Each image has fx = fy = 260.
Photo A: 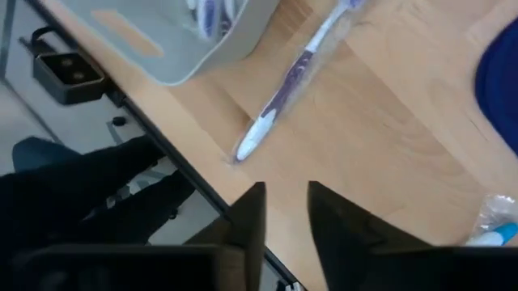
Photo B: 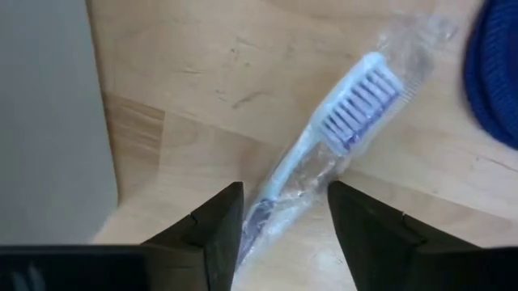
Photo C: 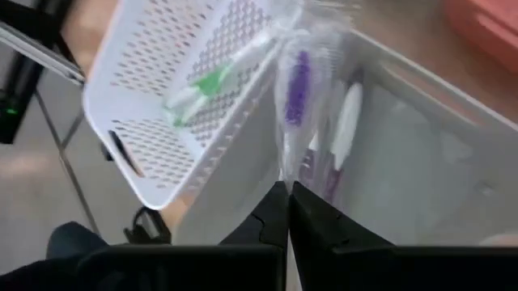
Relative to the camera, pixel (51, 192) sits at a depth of 208.5 cm.
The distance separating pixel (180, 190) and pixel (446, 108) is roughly 19.8 cm.
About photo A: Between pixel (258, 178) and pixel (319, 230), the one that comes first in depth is pixel (319, 230).
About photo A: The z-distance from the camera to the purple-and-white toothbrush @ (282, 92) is 21.3 cm.
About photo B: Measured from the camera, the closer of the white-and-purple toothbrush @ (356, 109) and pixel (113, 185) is the white-and-purple toothbrush @ (356, 109).
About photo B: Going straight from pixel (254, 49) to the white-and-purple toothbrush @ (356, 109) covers 4.2 cm.
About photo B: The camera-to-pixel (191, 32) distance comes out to 9.1 cm.
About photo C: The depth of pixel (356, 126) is 21.2 cm.
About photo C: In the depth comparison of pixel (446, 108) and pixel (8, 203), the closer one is pixel (446, 108).
